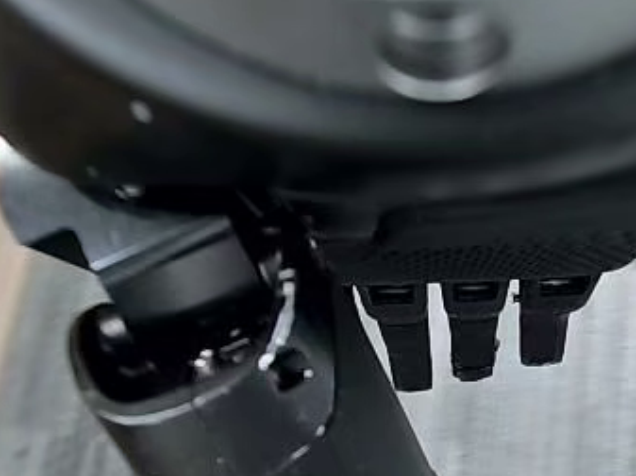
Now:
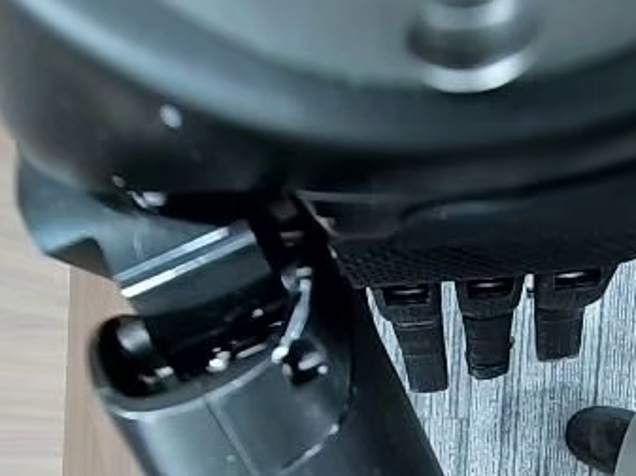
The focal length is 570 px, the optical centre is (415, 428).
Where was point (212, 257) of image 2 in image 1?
moved
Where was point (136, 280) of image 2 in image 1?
moved
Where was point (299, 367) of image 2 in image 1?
moved
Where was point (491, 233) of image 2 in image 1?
on the gripper
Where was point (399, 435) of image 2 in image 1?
on the gripper
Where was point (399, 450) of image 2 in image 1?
on the gripper
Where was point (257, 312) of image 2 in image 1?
moved
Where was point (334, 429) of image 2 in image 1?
moved
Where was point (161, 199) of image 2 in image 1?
on the gripper
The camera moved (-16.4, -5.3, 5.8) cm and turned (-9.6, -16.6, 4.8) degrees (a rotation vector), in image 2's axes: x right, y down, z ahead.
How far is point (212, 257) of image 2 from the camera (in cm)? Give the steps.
Same point in image 1: it moved, so can't triangulate
Depth ≈ 6.3 cm
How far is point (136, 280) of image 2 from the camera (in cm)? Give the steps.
Same point in image 1: it moved, so can't triangulate
Depth ≈ 6.3 cm
